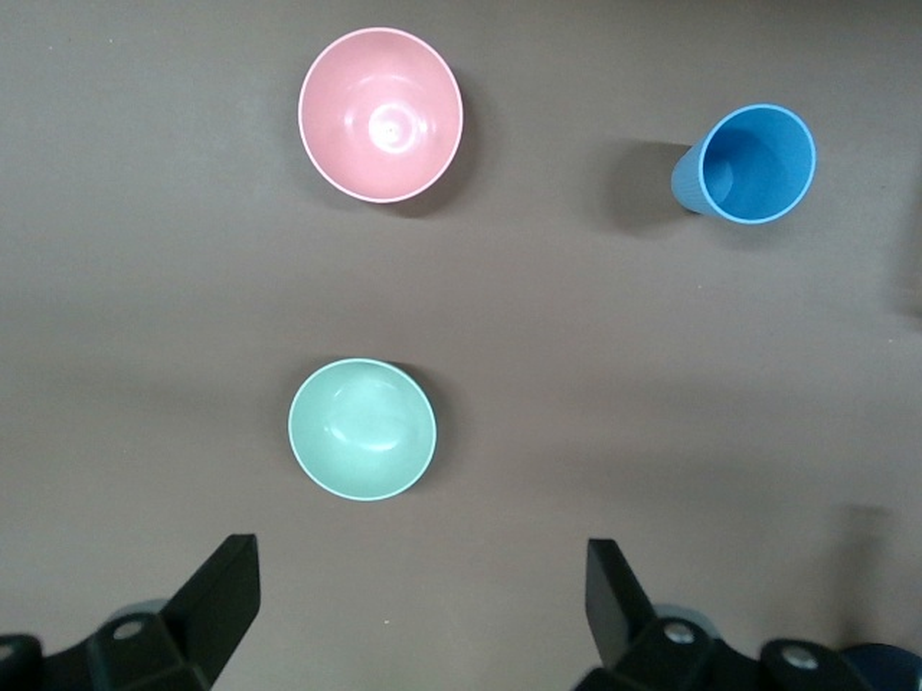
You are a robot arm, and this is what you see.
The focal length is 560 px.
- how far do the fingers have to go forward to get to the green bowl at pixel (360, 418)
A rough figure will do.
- 39 centimeters
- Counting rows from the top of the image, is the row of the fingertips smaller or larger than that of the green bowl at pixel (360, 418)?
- larger
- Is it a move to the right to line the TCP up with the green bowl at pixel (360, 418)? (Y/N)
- N
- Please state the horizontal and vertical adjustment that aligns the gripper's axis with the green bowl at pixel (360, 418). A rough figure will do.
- 9 centimeters to the left, 6 centimeters down
